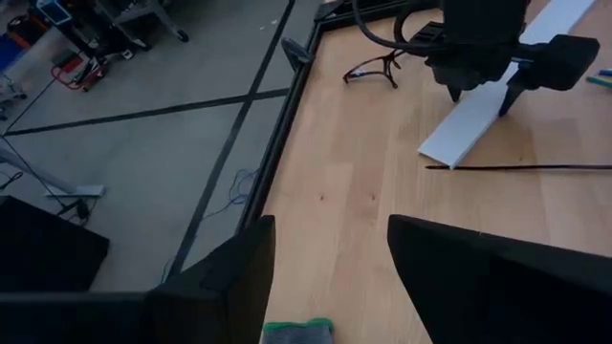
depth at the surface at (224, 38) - 281 cm.
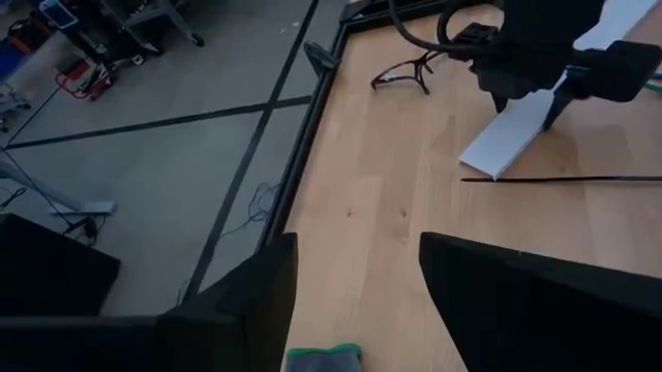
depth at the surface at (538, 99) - 40 cm.
